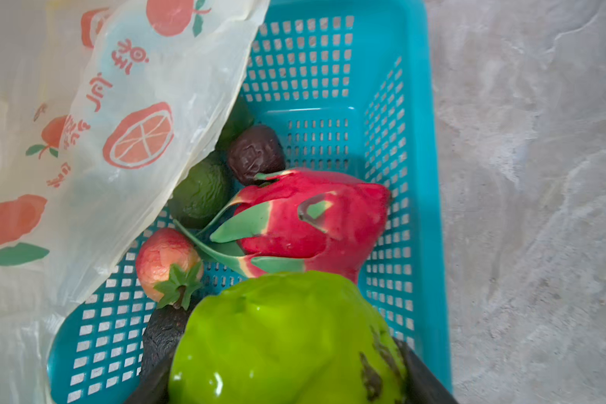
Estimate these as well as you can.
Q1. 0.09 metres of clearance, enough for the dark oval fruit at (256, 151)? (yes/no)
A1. yes

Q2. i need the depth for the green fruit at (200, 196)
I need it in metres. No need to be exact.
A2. 0.24 metres

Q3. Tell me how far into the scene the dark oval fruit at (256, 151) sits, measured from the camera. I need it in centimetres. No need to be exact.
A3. 23 centimetres

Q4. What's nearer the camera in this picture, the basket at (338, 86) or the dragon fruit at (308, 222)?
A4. the dragon fruit

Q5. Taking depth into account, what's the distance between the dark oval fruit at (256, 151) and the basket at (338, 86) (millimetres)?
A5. 108 millimetres

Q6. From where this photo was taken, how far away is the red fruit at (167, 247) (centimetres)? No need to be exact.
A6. 20 centimetres

